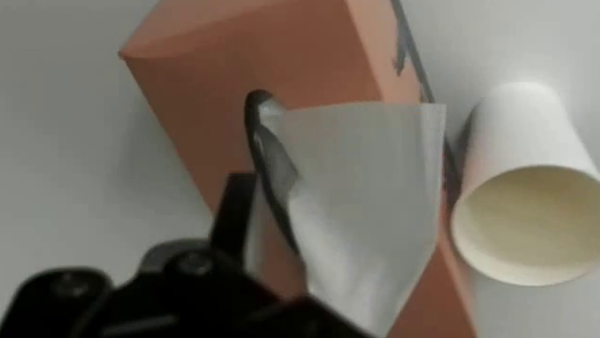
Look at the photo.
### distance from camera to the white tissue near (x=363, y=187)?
306 millimetres

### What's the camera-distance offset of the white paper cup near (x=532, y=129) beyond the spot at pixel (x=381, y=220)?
90 millimetres

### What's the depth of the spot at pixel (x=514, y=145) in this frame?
377 millimetres

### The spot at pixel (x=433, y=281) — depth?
390 millimetres

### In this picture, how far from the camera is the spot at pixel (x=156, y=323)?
114 millimetres

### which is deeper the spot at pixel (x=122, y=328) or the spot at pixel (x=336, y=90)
the spot at pixel (x=336, y=90)

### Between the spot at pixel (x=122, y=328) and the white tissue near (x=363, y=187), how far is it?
203 millimetres

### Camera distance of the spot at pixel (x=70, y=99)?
511 millimetres

